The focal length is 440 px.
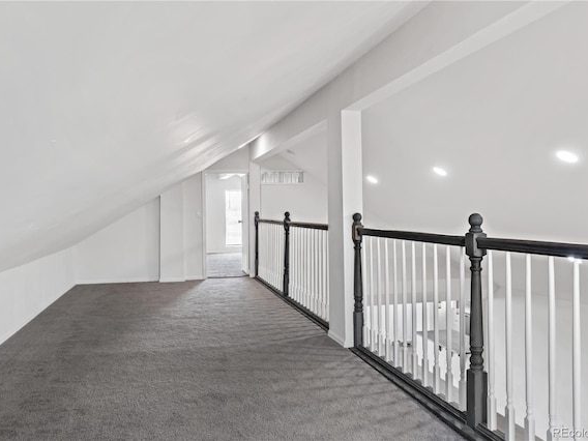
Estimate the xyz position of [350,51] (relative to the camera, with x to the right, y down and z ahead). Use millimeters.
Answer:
(346, -1041, 2738)

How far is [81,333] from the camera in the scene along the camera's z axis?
12.3 ft

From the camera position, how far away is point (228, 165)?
694cm

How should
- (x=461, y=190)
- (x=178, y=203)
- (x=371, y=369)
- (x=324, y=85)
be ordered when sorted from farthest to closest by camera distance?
(x=178, y=203) > (x=461, y=190) > (x=324, y=85) > (x=371, y=369)

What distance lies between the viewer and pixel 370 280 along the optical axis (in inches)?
127

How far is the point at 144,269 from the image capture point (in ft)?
22.0

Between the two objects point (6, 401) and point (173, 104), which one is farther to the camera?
point (6, 401)

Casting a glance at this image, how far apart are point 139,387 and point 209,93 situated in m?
1.85

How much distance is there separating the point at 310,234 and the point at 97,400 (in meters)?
2.67

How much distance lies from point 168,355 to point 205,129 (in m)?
1.66

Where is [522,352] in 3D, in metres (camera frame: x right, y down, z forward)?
(2.61, 1.51, 5.13)

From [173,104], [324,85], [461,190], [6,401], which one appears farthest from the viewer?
[461,190]

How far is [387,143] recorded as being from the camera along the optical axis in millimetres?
4663

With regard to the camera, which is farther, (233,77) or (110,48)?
(233,77)

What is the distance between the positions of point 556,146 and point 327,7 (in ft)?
7.78

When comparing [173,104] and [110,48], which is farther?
[173,104]

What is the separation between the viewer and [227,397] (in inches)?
95.3

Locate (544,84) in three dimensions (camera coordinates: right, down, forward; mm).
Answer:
(1535, -836, 2753)

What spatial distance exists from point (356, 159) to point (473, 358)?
1.83m

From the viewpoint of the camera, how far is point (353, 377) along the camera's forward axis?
2.71 metres

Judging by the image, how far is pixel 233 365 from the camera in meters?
2.90

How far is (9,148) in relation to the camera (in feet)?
2.97

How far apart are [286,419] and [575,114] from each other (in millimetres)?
2470
